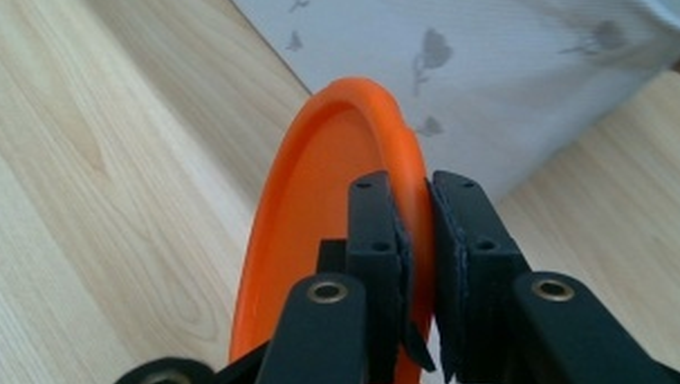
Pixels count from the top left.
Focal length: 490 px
estimated depth of the point at column 524, row 48 (inches) = 7.5
camera-to-point at column 10, row 311 distance (inches) = 9.9
estimated depth of the point at column 548, row 115 (inches) = 8.0
